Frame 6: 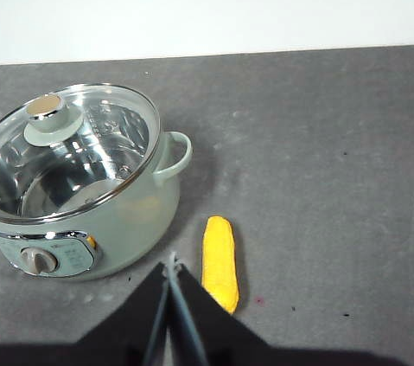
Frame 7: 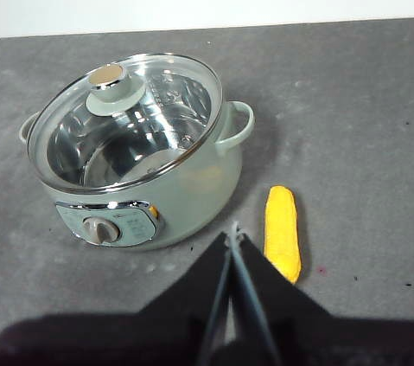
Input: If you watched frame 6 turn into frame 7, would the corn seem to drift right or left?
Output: right
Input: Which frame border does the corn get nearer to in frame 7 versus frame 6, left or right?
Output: right
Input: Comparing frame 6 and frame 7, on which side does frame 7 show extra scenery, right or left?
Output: left
